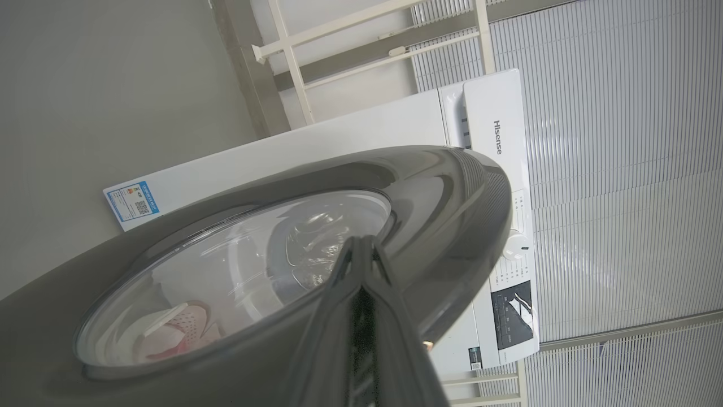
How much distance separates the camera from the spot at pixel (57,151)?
That's 47.5 centimeters.
